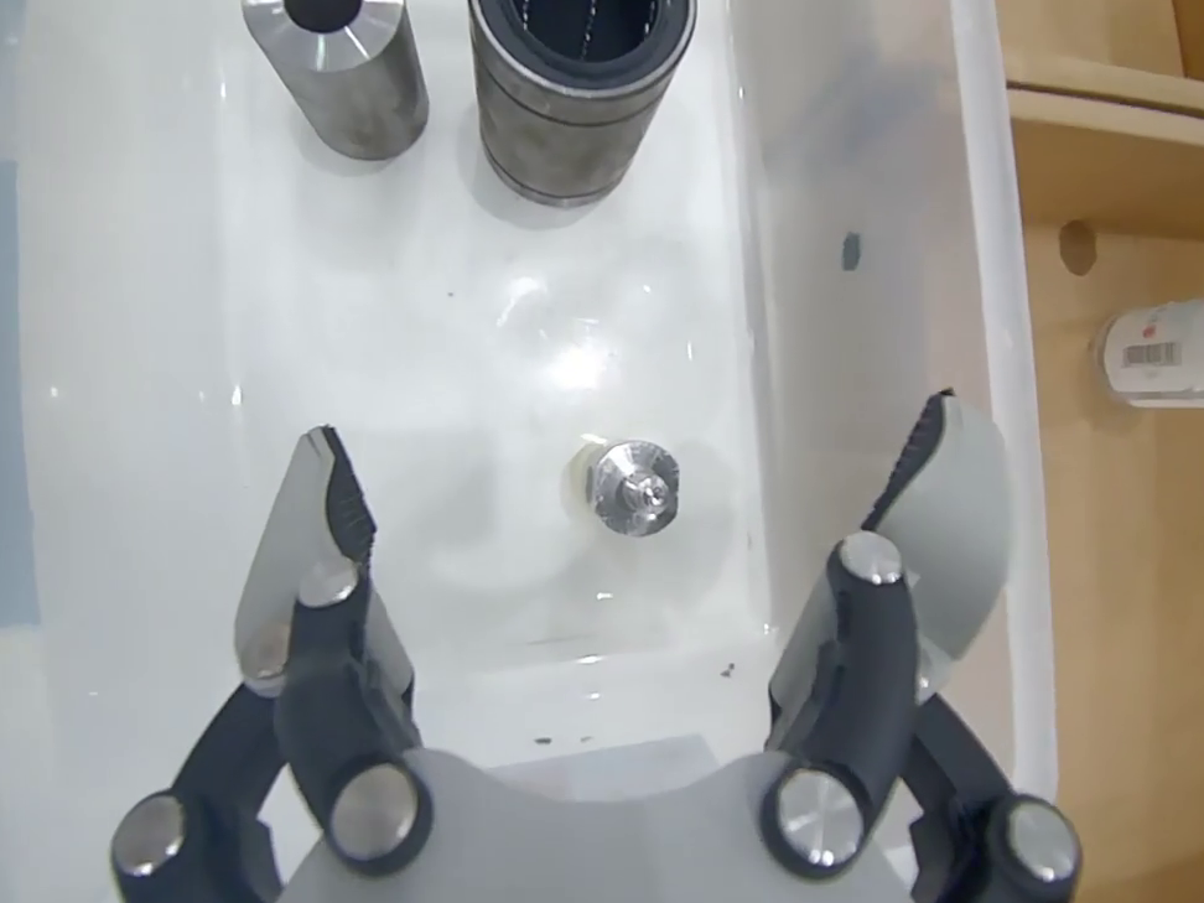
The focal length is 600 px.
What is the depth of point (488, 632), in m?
0.20
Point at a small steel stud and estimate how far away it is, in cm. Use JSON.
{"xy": [634, 499], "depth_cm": 15.6}
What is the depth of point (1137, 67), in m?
0.24
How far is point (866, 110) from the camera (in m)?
0.15
